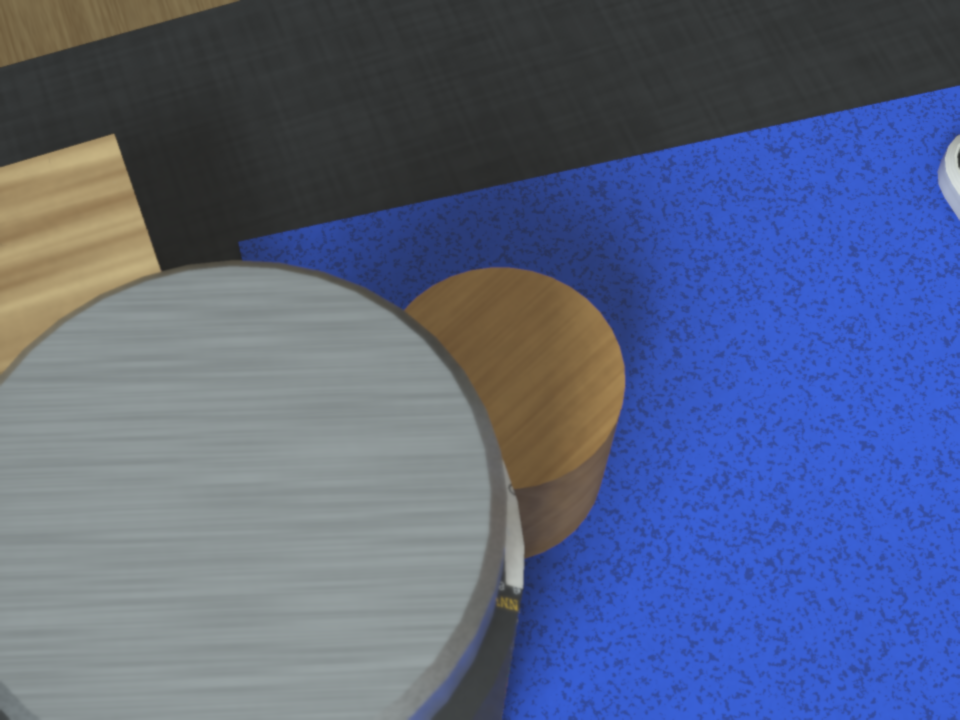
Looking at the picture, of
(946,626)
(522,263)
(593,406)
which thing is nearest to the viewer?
(593,406)

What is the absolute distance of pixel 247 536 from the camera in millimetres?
165

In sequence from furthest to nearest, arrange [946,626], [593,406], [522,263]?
1. [522,263]
2. [946,626]
3. [593,406]

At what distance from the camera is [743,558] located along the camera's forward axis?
0.884ft

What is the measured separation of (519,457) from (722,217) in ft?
0.29

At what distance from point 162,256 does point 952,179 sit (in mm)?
161

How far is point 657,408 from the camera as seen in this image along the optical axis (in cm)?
28.3

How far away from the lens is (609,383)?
0.800 ft

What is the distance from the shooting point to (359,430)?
0.17 m

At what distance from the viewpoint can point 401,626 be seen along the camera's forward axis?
161 millimetres

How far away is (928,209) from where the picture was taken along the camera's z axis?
0.997 ft

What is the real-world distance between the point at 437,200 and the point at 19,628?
6.33 inches

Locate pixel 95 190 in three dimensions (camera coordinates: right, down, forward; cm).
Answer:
(-6.7, -3.0, 25.6)

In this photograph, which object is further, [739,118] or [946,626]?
[739,118]

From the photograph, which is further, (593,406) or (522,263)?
(522,263)

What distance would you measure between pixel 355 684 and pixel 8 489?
0.150 feet

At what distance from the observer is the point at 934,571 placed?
269 mm

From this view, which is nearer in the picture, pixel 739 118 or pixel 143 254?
pixel 143 254

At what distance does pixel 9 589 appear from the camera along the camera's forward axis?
0.530 ft

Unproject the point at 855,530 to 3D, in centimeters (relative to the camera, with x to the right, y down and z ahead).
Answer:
(7.0, 3.2, 27.2)

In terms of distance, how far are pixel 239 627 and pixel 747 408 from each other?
14.7cm

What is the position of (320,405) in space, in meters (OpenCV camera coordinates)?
(-0.019, 0.005, 0.172)
